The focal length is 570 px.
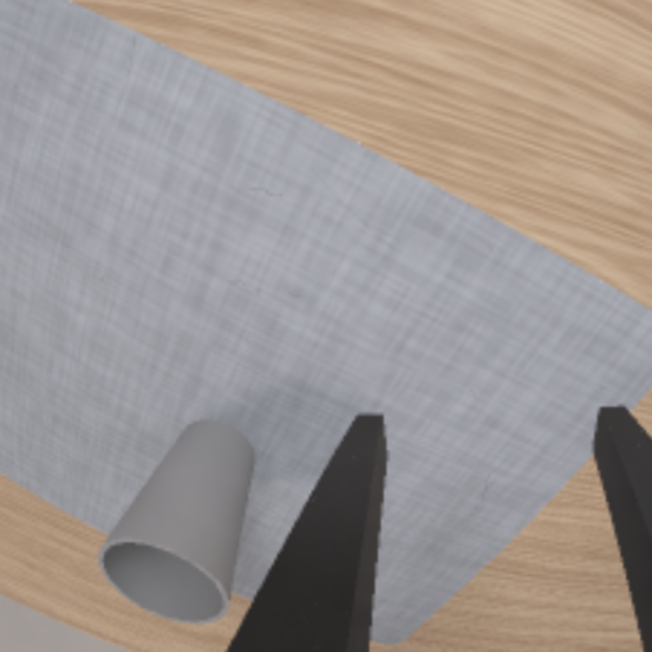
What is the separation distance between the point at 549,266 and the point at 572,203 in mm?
35

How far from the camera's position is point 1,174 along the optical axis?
298mm

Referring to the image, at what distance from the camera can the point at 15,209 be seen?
1.006 ft

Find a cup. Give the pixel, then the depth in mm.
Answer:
(188, 526), 270 mm

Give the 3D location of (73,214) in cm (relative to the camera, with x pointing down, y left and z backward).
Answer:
(-5.9, 14.5, -30.1)

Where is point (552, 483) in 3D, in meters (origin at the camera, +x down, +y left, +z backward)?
(0.104, -0.142, -0.338)

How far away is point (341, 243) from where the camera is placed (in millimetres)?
283

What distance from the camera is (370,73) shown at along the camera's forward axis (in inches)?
9.49

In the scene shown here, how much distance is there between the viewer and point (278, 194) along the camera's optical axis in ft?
0.906

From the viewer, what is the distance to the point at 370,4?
0.226 m

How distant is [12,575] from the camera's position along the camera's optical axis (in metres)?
0.520

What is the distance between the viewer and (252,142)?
0.872 feet
